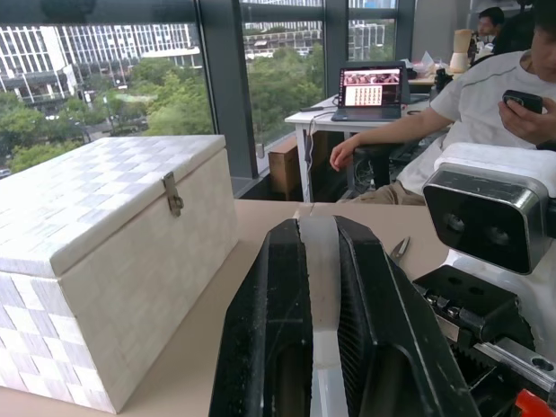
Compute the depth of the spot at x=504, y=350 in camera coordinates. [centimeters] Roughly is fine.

13 centimeters.

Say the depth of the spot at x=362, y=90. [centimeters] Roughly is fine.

118 centimeters.

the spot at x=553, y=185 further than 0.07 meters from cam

Yes.

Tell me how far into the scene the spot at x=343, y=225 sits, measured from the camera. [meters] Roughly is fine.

0.09 meters.

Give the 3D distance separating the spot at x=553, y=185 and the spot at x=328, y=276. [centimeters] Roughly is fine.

9 centimeters.

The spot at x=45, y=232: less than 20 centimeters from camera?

No.

